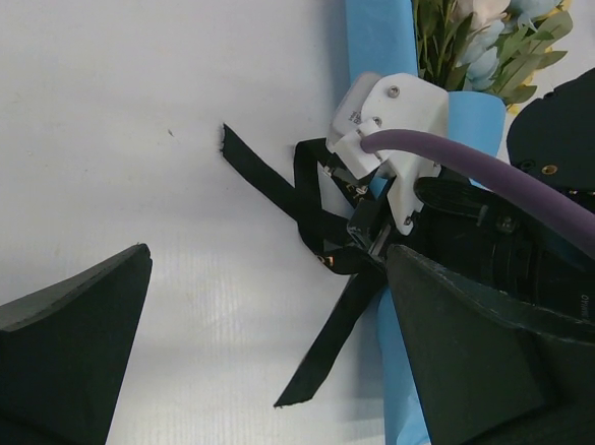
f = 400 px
To drop the bouquet near [491, 15] out of the shot soonest, which way should the camera pan, left or right? -> left
Should I advise someone starting from the black ribbon near [322, 227] to search to the right in the image for the bouquet near [491, 15]? -> yes
Which is safer from a crop that removes the top part of the photo, the black ribbon near [322, 227] or the bouquet near [491, 15]? -> the black ribbon
If the black ribbon near [322, 227] is the target, is a leftward correction in the camera view the wrong move? -> yes
Trimming the image from the bottom edge upward, which of the bouquet near [491, 15] or the black ribbon near [322, 227] stays visible longer? -> the bouquet
